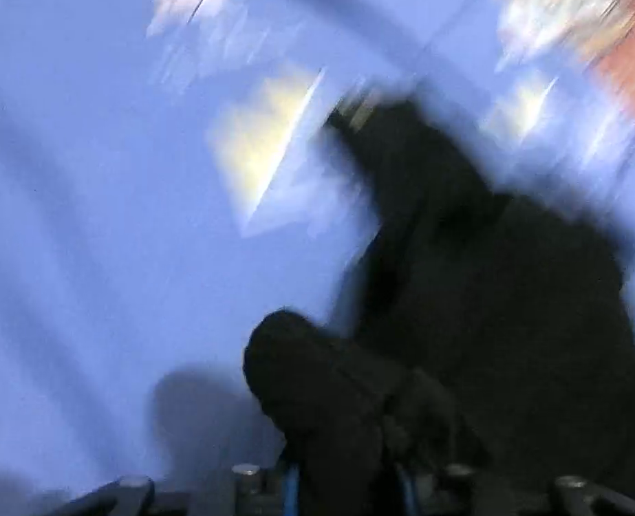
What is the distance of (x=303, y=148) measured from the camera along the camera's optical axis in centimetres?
31.7

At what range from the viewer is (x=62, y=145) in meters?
0.239

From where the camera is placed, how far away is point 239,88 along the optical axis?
1.050ft

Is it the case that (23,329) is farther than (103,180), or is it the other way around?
(103,180)

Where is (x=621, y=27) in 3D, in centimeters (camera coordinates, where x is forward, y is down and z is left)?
(59.7, -35.3, -42.8)

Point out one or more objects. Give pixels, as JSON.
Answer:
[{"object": "black pants", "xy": [499, 294]}]

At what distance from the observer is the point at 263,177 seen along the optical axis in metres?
0.289

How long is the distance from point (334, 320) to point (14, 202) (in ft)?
0.568

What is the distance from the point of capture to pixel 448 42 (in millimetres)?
469

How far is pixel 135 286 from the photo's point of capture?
8.78 inches

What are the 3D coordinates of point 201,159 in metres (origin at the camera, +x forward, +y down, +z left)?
(0.276, -0.055, 0.064)

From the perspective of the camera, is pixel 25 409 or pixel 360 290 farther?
pixel 360 290

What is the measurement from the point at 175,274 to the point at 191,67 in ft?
0.502

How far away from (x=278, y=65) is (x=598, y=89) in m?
0.386

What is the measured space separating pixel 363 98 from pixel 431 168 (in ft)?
0.260

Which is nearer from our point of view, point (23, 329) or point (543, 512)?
point (543, 512)

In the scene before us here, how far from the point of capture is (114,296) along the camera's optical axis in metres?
0.216

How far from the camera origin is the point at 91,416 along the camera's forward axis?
0.606 ft
